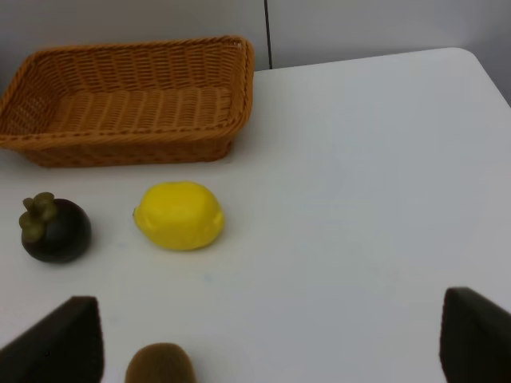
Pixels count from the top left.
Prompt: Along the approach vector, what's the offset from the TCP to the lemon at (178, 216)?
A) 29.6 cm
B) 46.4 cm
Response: A

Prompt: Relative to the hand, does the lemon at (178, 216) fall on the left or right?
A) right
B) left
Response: B

